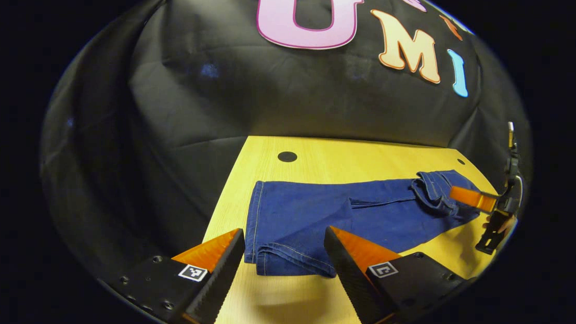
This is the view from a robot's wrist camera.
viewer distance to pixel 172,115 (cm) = 43.6
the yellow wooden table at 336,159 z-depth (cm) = 46.8
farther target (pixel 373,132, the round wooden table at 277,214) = Round wooden table not visible
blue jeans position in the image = 326,216
